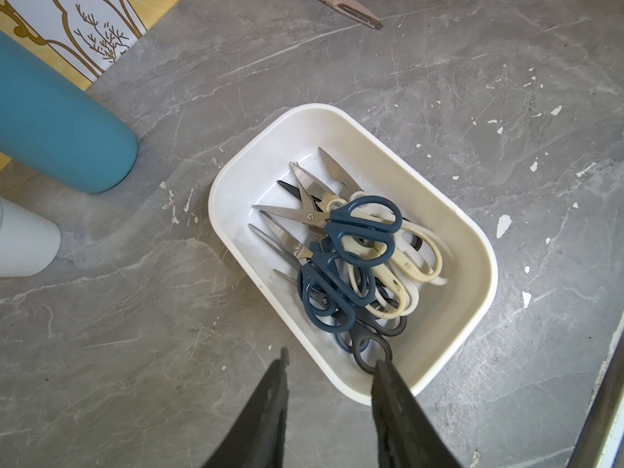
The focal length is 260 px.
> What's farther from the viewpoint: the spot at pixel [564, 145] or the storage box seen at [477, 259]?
the spot at pixel [564, 145]
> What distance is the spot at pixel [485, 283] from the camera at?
Around 19.7 centimetres.
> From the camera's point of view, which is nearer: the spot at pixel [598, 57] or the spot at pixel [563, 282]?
Should be the spot at pixel [563, 282].
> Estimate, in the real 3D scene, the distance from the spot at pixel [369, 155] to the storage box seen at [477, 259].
13.2 centimetres
